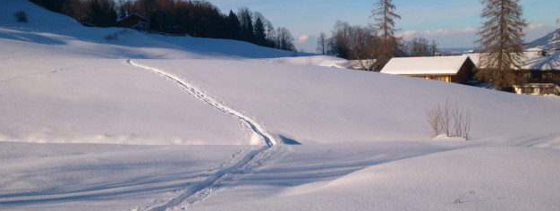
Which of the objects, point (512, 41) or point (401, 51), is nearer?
point (512, 41)

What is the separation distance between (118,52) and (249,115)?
2342 cm

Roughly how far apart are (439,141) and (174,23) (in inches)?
2364

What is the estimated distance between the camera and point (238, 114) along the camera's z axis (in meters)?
12.1

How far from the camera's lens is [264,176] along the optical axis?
20.8 feet

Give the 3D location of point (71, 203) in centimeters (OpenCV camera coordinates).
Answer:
(-250, 117, 476)

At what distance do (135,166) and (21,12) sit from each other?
4285 centimetres

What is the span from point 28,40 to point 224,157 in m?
26.8

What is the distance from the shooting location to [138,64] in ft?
66.1

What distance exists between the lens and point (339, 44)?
76.0 metres

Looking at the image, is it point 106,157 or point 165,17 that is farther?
point 165,17

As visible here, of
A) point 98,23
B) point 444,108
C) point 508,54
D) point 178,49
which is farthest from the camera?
point 98,23

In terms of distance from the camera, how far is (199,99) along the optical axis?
44.0 ft

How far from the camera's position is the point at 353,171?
22.0 feet

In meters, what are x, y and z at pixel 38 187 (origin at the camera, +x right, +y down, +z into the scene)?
(-3.27, 1.11, 5.35)

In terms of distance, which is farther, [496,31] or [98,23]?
[98,23]

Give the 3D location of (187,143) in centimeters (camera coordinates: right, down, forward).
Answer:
(-218, 89, 943)

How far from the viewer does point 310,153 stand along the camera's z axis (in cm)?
832

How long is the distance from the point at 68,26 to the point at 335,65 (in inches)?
1179

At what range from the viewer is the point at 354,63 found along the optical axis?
4405cm

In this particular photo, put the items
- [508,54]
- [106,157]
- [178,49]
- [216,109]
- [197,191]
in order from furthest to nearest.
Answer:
[178,49]
[508,54]
[216,109]
[106,157]
[197,191]

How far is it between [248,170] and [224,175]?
0.52m

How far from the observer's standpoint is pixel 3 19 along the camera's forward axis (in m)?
38.6
